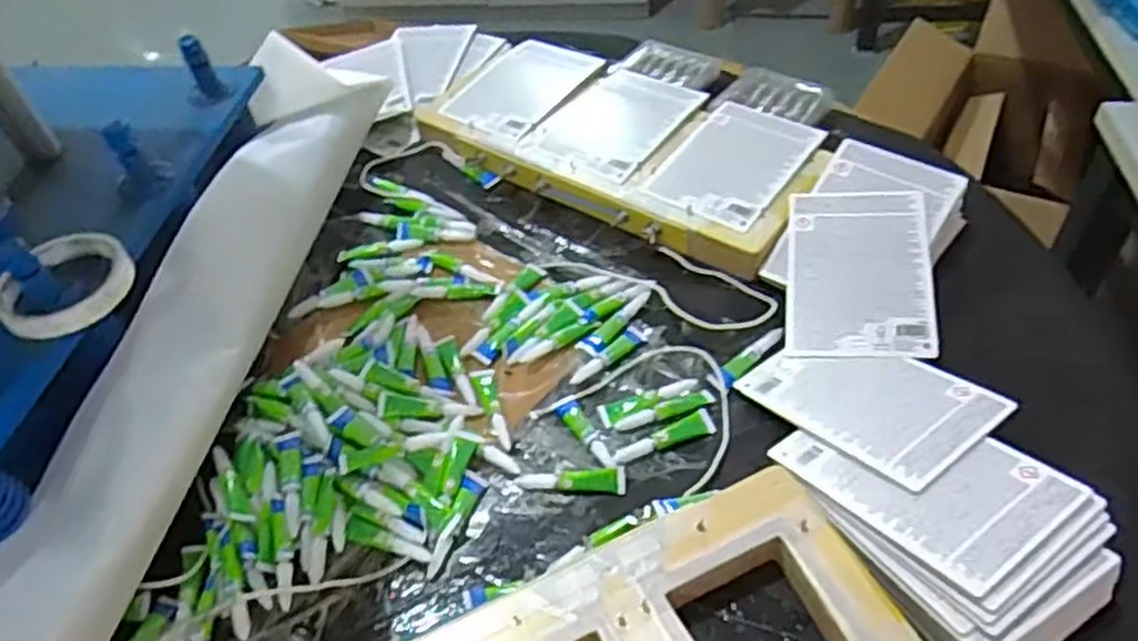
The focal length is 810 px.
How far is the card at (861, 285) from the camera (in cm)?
69.5
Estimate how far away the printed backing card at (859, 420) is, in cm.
61.4
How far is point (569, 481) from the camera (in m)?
0.605
